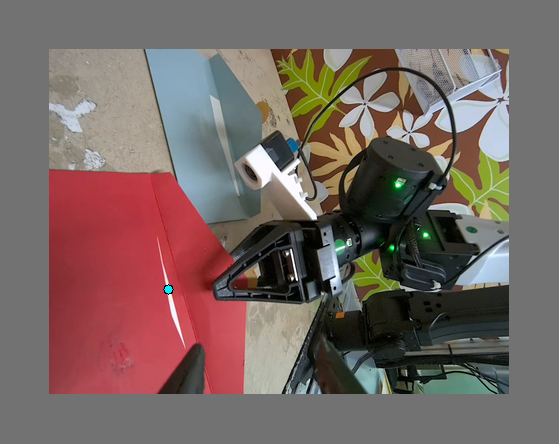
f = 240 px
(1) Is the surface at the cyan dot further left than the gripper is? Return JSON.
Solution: {"value": true}
